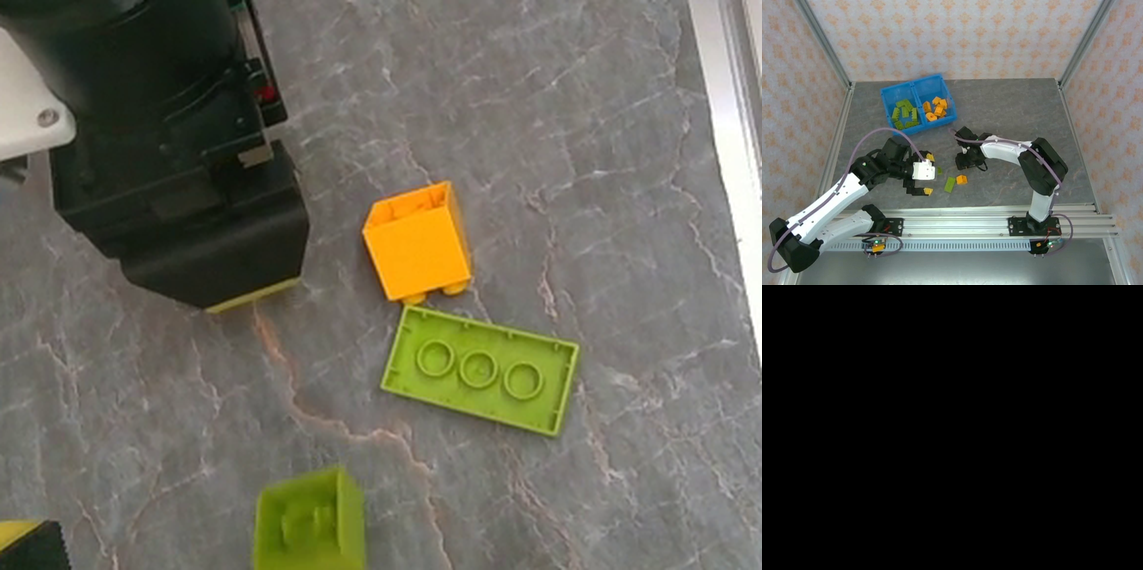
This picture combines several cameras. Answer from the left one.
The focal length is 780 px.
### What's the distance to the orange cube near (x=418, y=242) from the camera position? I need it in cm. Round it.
I'd say 27 cm.

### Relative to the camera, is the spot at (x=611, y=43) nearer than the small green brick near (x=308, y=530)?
No.

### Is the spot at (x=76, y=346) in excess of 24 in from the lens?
No.

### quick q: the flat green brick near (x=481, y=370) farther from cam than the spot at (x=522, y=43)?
No.

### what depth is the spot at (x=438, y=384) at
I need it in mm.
Roughly 272 mm.

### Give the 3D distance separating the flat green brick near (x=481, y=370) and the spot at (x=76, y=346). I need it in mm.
Roughly 177 mm in a straight line.

